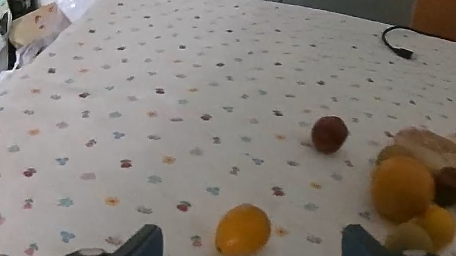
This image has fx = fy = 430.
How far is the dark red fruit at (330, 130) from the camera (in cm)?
28.7
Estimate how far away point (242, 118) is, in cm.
29.9
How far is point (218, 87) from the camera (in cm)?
32.9
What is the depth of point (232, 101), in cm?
31.4
